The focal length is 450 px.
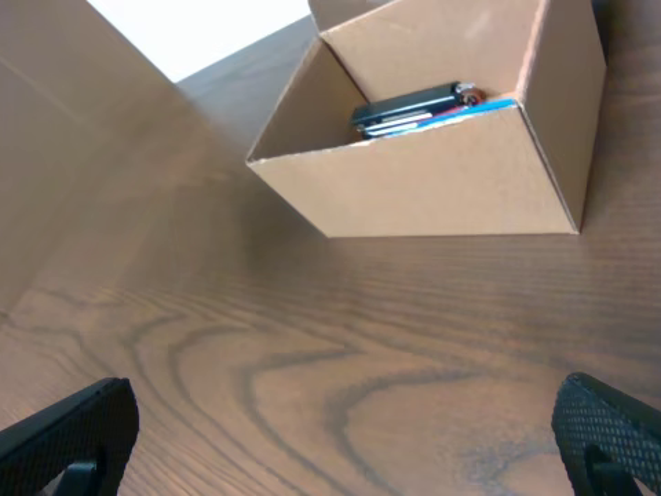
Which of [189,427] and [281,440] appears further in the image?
[189,427]

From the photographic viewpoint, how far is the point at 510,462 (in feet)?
0.661

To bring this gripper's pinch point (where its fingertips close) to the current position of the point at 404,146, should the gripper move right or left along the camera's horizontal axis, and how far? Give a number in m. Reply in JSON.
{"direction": "right", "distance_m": 0.035}

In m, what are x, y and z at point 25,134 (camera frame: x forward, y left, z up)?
(0.845, 0.574, 0.214)

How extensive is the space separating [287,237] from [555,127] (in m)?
0.251

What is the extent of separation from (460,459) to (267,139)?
0.234 meters

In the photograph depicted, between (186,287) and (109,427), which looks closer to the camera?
(109,427)

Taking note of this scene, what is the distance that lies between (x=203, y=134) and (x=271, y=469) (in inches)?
21.74

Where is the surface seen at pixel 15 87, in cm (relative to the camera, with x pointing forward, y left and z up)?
(83.4, 58.4, 29.8)

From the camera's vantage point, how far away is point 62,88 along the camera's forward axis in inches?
34.99

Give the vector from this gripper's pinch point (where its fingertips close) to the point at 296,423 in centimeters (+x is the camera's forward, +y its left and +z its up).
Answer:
(19.2, 2.3, -7.8)

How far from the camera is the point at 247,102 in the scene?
2.161ft

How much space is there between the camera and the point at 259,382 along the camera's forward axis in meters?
0.328

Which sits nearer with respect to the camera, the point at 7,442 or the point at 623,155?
the point at 7,442

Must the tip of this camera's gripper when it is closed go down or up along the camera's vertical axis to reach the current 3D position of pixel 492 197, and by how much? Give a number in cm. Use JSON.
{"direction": "up", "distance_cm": 6.1}

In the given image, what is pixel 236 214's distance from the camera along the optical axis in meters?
0.491

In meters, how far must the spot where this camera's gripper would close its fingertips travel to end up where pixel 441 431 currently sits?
0.156

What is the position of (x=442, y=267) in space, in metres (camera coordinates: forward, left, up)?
(0.283, -0.072, -0.013)

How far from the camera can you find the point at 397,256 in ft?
1.024

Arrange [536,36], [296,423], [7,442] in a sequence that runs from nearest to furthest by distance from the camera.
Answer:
[7,442]
[536,36]
[296,423]

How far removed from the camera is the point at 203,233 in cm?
51.4

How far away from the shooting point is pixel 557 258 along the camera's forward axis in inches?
9.40

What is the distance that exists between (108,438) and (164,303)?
41.7 centimetres

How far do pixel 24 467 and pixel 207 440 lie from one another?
288 millimetres

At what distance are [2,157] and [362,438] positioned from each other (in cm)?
88.1

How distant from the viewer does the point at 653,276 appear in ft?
0.672

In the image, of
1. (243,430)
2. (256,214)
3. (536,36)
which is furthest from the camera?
(256,214)
